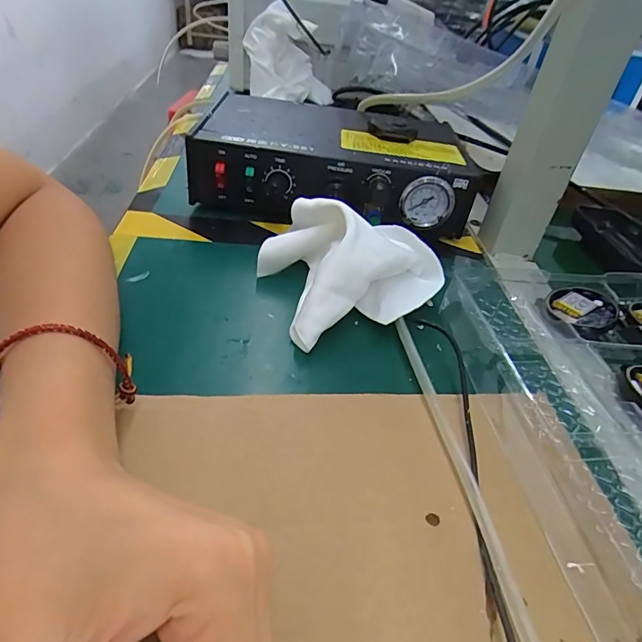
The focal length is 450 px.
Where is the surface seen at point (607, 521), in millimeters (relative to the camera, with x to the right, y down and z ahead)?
(128, 90, 202)

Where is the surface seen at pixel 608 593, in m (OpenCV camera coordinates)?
(0.114, 0.109, 0.179)

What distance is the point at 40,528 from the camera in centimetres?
11.4

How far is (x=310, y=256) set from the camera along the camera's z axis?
335 millimetres

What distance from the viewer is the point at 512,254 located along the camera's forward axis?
15.02 inches

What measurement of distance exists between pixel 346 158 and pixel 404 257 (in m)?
0.118

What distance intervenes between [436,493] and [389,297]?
132mm

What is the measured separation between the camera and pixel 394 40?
1.253ft

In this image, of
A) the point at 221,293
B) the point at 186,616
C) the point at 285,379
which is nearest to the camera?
the point at 186,616

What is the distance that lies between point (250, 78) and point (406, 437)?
1.843 ft

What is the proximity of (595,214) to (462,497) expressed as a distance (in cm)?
37.8

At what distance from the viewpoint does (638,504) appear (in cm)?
21.1

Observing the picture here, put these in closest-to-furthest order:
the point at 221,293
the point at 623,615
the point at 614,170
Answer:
the point at 623,615, the point at 221,293, the point at 614,170

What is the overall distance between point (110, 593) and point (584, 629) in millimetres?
171

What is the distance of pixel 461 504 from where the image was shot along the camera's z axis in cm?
20.1

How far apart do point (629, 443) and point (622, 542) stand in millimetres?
65

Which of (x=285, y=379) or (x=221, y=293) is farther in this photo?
(x=221, y=293)

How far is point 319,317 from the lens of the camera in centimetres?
26.8

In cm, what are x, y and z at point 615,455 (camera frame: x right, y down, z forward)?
(15.2, 7.0, 23.3)

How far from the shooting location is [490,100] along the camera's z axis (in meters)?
0.438

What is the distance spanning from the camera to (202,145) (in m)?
0.353

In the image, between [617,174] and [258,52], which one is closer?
[617,174]

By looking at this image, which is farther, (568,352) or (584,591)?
(568,352)
